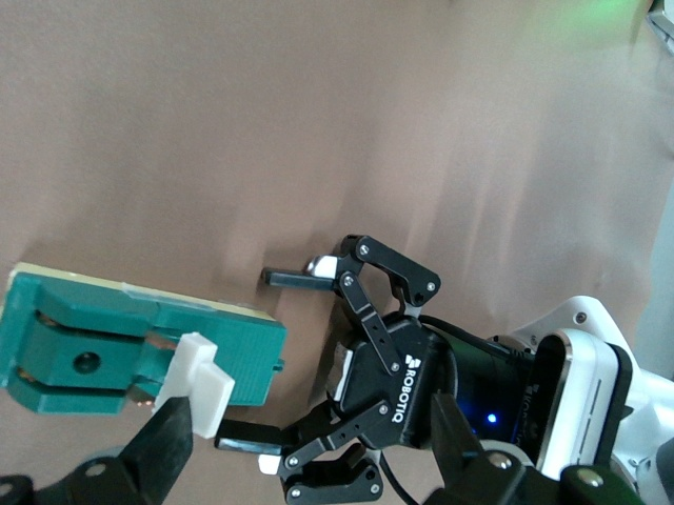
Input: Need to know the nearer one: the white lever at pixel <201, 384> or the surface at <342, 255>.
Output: The white lever at pixel <201, 384>.
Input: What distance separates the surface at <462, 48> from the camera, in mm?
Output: 287 millimetres.
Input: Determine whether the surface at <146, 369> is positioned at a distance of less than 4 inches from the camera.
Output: Nope.
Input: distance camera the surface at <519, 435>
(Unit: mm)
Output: 199 millimetres.
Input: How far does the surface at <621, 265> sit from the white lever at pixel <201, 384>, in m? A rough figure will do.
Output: 0.53 metres.
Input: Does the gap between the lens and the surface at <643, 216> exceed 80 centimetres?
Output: Nope.
